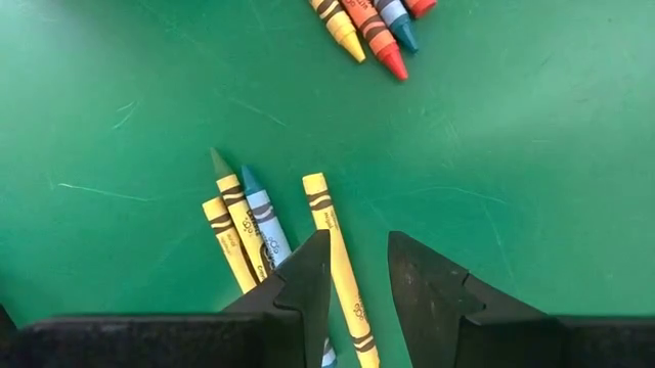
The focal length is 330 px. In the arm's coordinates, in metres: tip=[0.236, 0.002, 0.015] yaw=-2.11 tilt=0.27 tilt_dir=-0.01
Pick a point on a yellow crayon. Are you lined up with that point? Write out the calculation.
Yellow crayon: pixel (314, 184)
Spot straight below the gripper: (364, 227)
Gap right in the image ≈ -0.019 m
Gap up in the image ≈ 0.018 m
Image right, in the arm's axes = (cos(yaw), sin(yaw)) = (cos(-2.11), sin(-2.11)) = (-0.513, -0.858)
Image up, in the arm's axes = (-sin(yaw), cos(yaw)) = (0.858, -0.513)
Move = gap right × image right + gap up × image up = -0.019 × (-0.513, -0.858) + 0.018 × (0.858, -0.513) = (0.025, 0.007) m
Target = tip + move = (0.236, 0.002) + (0.025, 0.007) = (0.261, 0.009) m
Length of the move = √(0.025² + 0.007²) = 0.026 m
Lined up (within 0.02 m)? 0.026 ≥ 0.02, so no
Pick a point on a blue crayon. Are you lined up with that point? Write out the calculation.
Blue crayon: pixel (258, 198)
Spot straight below the gripper: (364, 227)
Gap right in the image ≈ -0.042 m
Gap up in the image ≈ 0.012 m
Image right, in the arm's axes = (cos(yaw), sin(yaw)) = (cos(-2.11), sin(-2.11)) = (-0.513, -0.858)
Image up, in the arm's axes = (-sin(yaw), cos(yaw)) = (0.858, -0.513)
Move = gap right × image right + gap up × image up = -0.042 × (-0.513, -0.858) + 0.012 × (0.858, -0.513) = (0.032, 0.030) m
Target = tip + move = (0.236, 0.002) + (0.032, 0.030) = (0.268, 0.032) m
Length of the move = √(0.032² + 0.030²) = 0.044 m
Lined up (within 0.02 m)? 0.044 ≥ 0.02, so no
